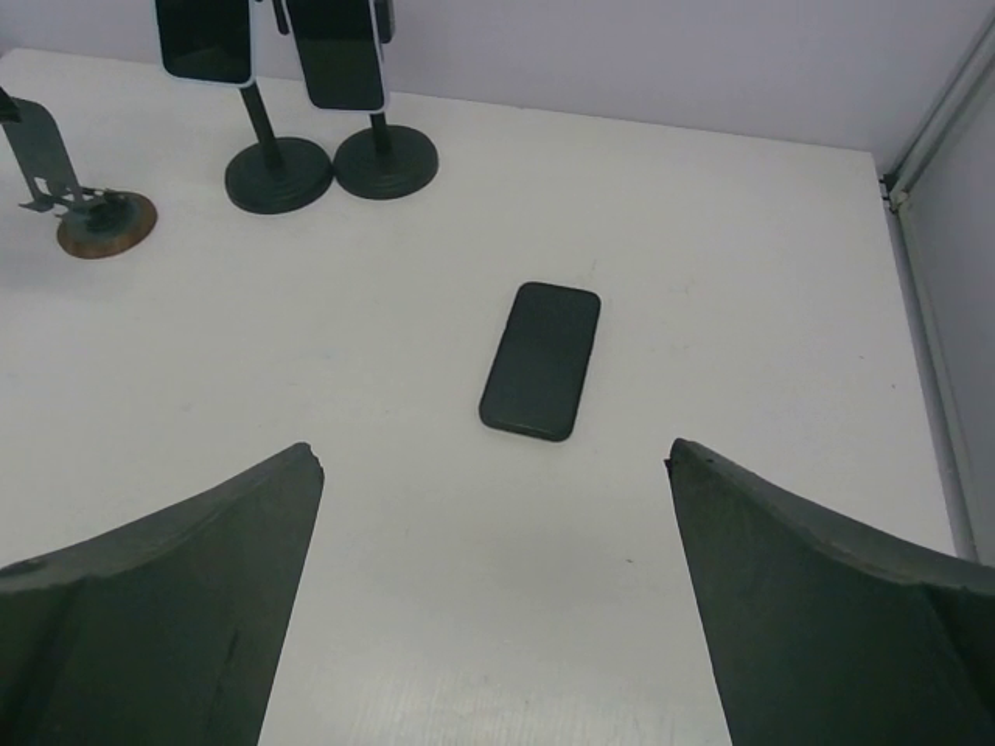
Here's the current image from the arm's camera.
> If the dark phone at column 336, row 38 gets towed away from the middle of the image, which side goes last, left or right?
Right
> A vertical line starts at the photo's centre and slides sideways. To reach a side edge without ever crossing the dark phone, which way should it slide, left or right?
Right
